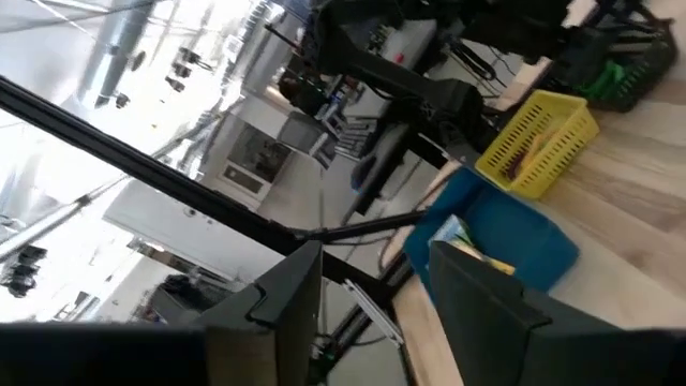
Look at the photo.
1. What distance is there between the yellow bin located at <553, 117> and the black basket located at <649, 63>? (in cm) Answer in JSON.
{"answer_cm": 14.3}
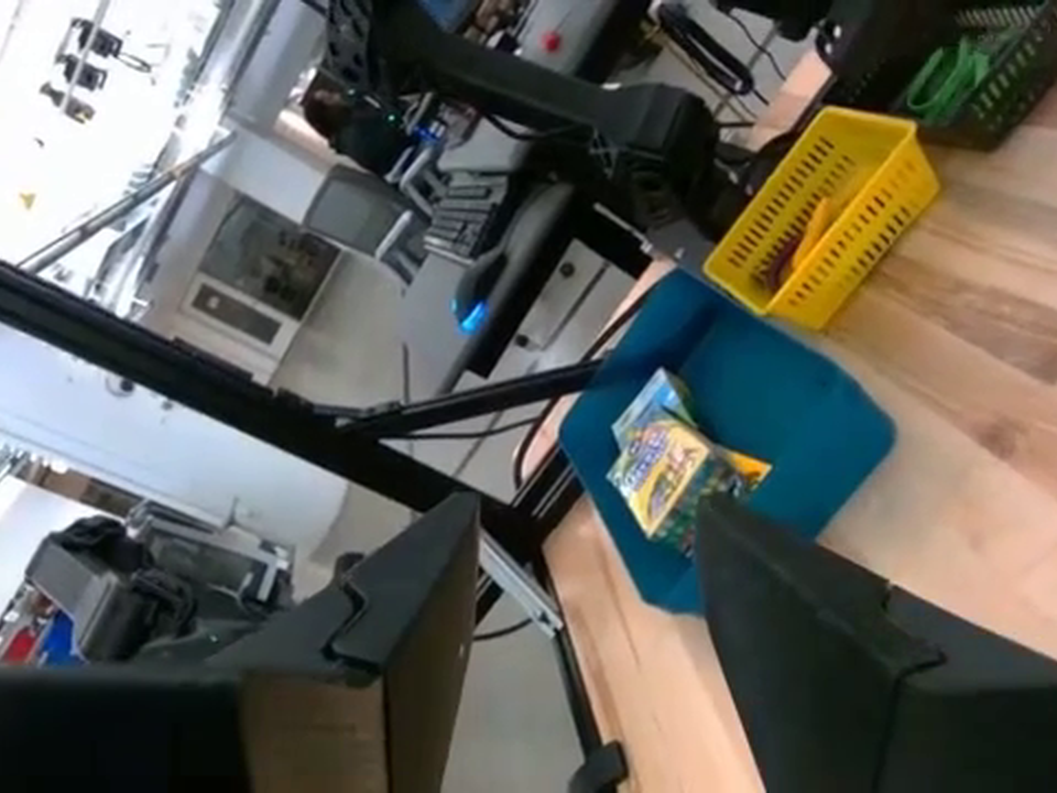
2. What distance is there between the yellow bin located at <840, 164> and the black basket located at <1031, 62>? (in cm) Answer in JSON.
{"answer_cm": 14.6}
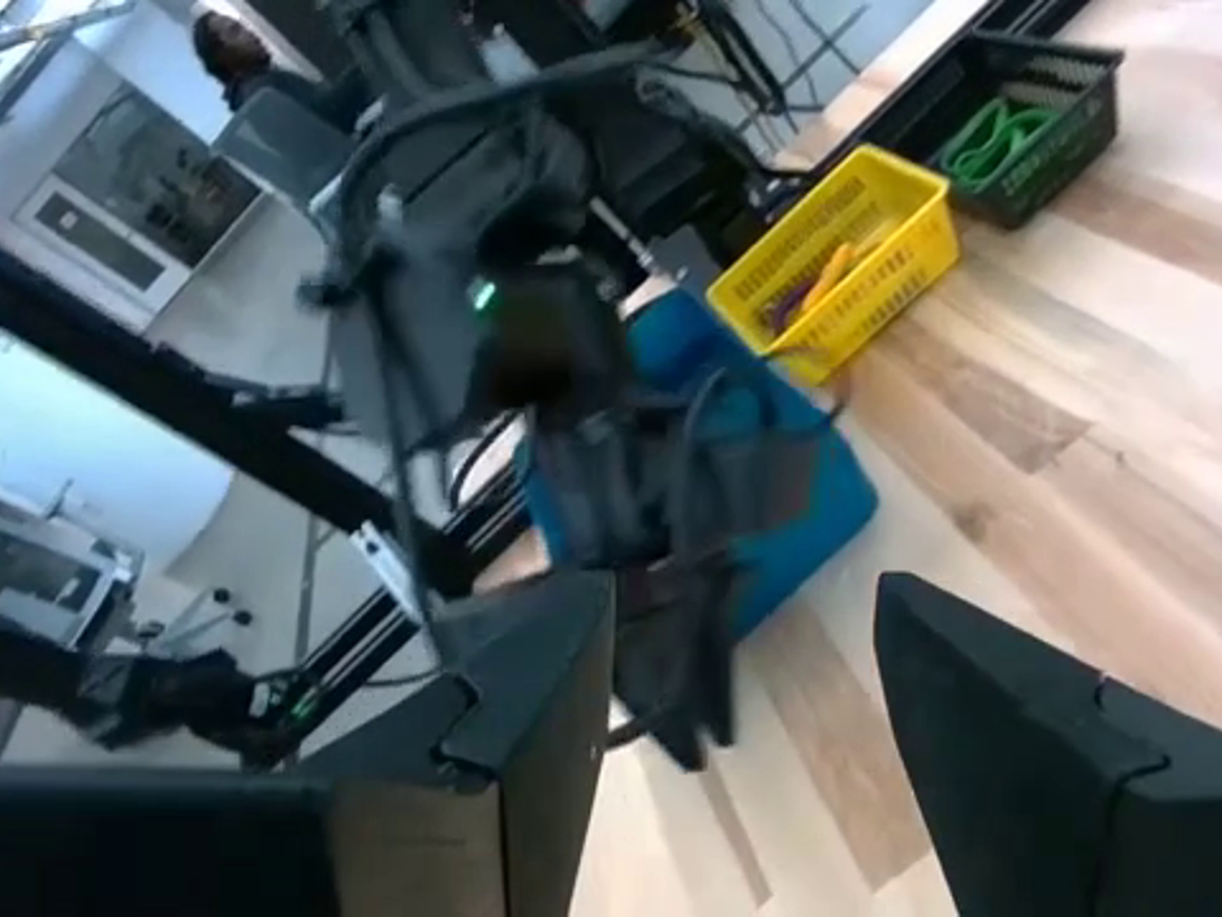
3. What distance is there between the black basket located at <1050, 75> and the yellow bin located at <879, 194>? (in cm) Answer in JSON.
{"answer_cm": 12.8}
